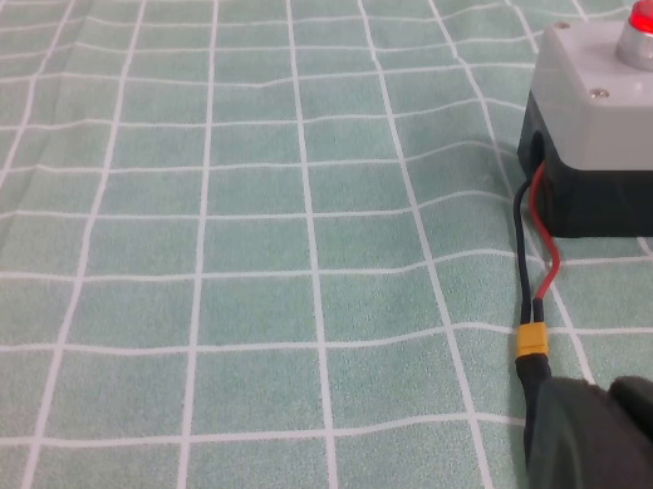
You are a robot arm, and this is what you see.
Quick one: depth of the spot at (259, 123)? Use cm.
approx. 40.7 cm
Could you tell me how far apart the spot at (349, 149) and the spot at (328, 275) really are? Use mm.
approx. 90 mm
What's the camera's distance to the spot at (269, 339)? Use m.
approx. 0.289 m
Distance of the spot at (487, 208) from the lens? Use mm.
approx. 335 mm
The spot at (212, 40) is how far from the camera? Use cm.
approx. 47.9 cm
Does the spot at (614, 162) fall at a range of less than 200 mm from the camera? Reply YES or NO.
NO
